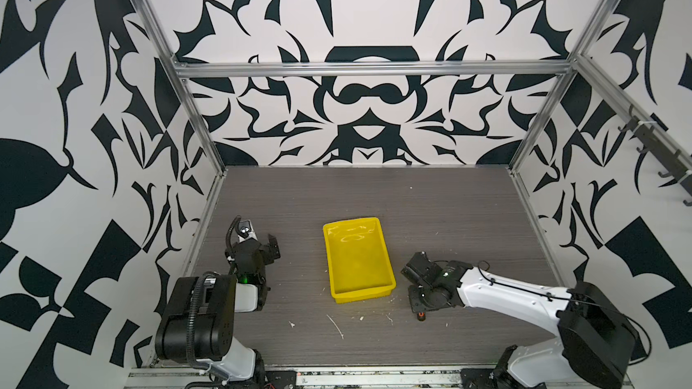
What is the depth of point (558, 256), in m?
1.032
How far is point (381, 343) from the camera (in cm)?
82.7
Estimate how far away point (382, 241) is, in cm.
93.7
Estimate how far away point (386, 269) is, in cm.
89.2
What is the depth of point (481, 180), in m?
1.251
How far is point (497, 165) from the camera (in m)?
1.278
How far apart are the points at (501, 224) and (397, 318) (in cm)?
49.1
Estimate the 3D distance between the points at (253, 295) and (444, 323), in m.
0.512
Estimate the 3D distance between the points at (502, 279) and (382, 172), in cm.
78.3
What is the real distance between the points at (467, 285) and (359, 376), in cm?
40.5
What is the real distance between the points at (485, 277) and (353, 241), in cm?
51.1
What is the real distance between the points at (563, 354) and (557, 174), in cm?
74.7
